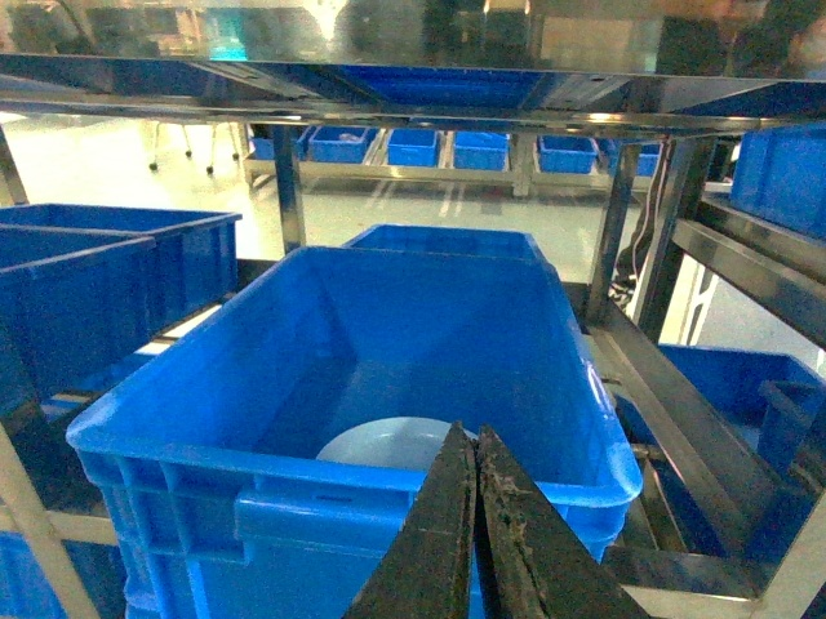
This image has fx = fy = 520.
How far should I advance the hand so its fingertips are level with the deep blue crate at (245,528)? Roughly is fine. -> ~101mm.
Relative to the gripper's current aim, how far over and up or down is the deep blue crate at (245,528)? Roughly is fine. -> Left 102mm and down 159mm.
